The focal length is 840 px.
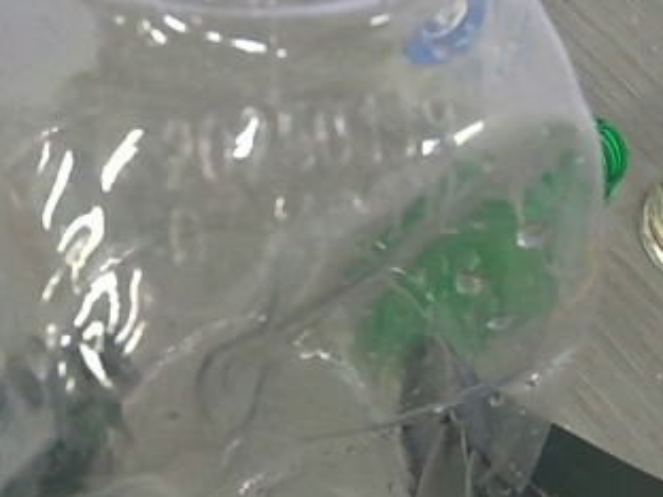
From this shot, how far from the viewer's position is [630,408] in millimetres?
394

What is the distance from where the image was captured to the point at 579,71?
18.56 inches

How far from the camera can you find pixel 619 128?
46.2 cm

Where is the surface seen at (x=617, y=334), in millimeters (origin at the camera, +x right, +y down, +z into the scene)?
(136, 41, 408)

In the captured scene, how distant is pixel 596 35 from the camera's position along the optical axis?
1.596 feet

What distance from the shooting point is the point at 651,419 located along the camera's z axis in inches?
15.50

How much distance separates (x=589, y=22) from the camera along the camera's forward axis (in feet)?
1.606

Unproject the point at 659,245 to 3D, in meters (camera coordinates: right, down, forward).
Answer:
(0.160, -0.002, 0.418)

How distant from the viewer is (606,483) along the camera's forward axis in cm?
8.2

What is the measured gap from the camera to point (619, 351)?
405 mm

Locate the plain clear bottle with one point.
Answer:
(249, 379)
